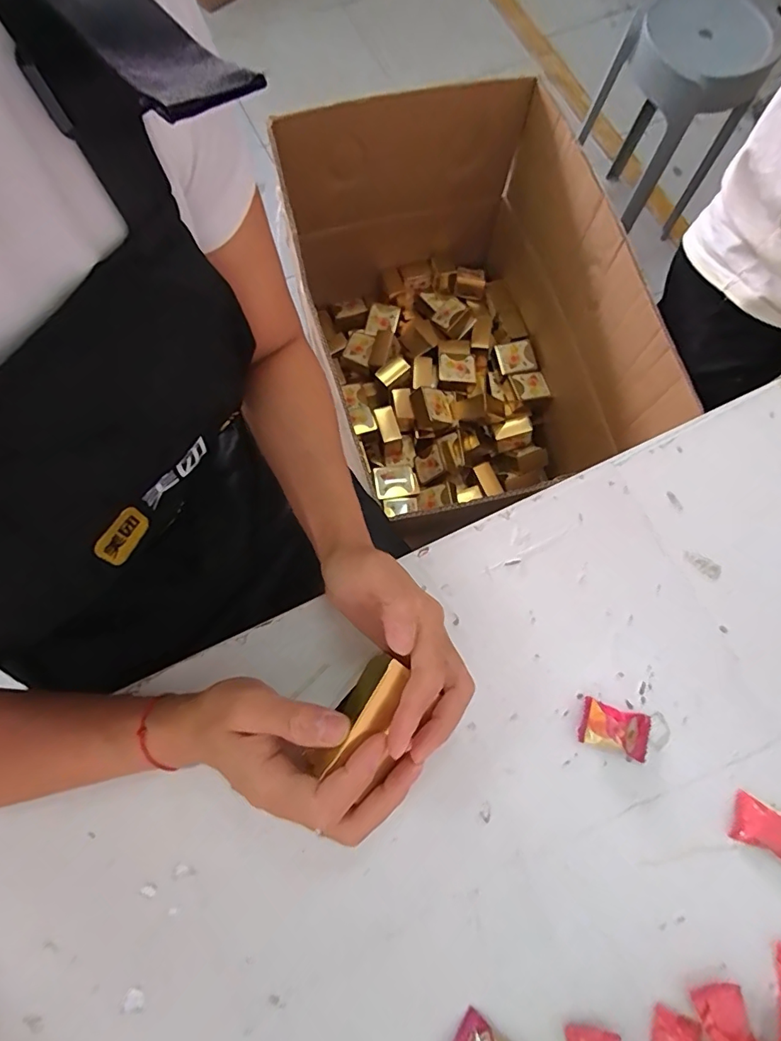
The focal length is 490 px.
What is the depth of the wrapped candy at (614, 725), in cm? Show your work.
Opposite edges: (581, 718), (648, 740)
Real size: about 4.9 cm
Size in pixels = sqrt((648 - 581)^2 + (740 - 718)^2) = 71 px
Depth = focal length * real size / size in pixels = 490 * 4.9 / 71 = 33.8 cm
